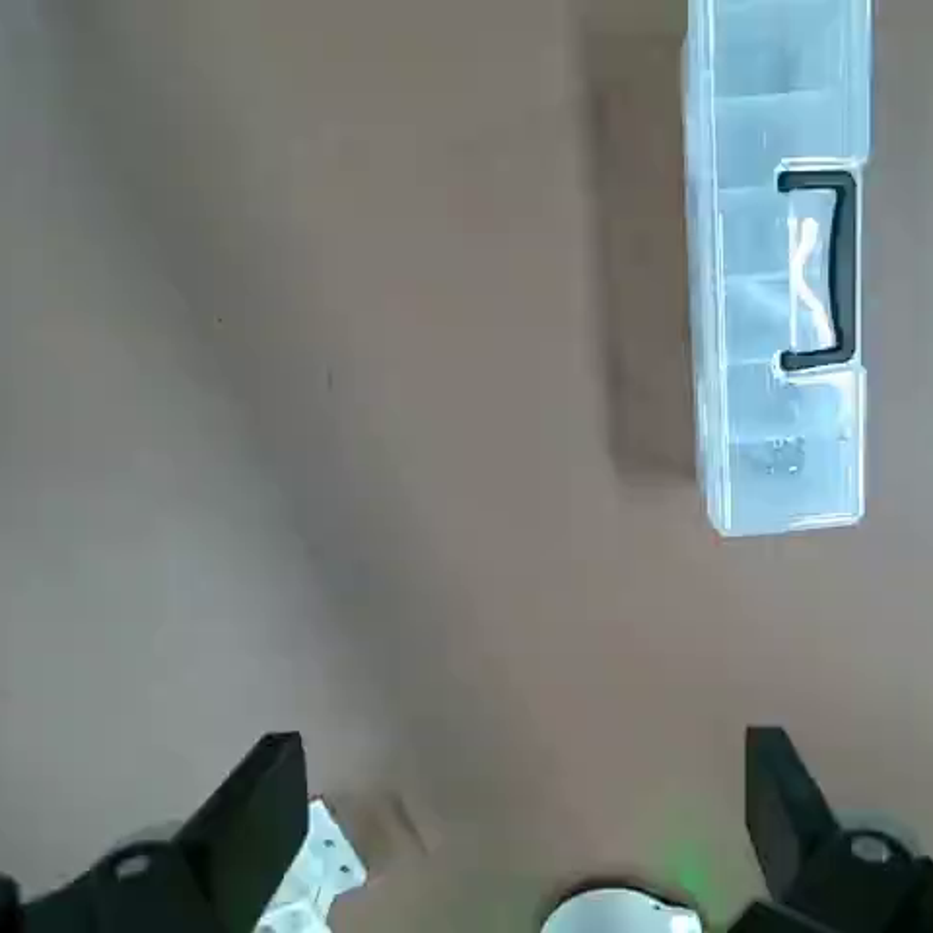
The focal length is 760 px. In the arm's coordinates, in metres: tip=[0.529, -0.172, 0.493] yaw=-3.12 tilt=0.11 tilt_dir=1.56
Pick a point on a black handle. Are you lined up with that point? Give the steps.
Black handle: at (840, 257)
Going straight down, the gripper lands at: (567, 406)
Error right in the picture ≈ 0.180 m
Error up in the picture ≈ 0.112 m
Picture right, in the arm's axes = (cos(yaw), sin(yaw)) = (cos(-3.12), sin(-3.12)) = (-1.000, -0.022)
Picture up, in the arm's axes = (-sin(yaw), cos(yaw)) = (0.022, -1.000)
Move = error right * picture right + error up * picture up = 0.180 * (-1.000, -0.022) + 0.112 * (0.022, -1.000) = (-0.178, -0.116) m
Goal = tip + move = (0.529, -0.172) + (-0.178, -0.116) = (0.351, -0.288) m
Length of the move = sqrt((-0.178)^2 + (-0.116)^2) = 0.212 m
Lined up (within 0.02 m)? 0.212 >= 0.02, so no
